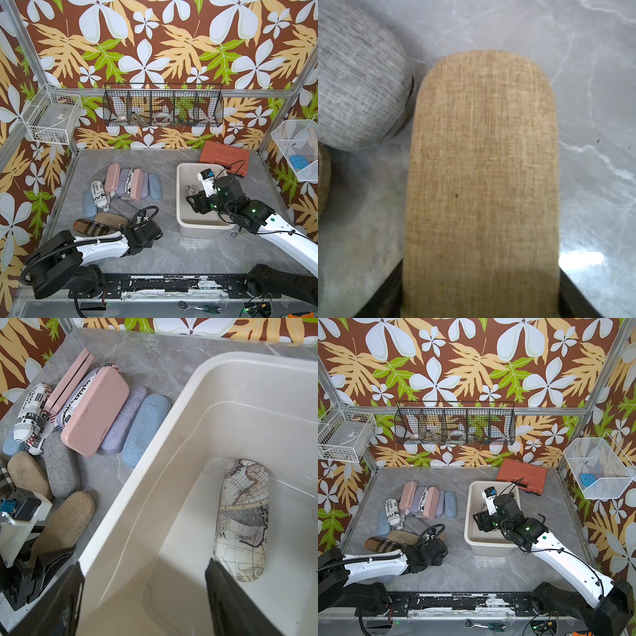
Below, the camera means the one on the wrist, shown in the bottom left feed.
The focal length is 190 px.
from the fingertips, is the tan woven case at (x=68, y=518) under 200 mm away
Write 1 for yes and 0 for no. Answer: 0
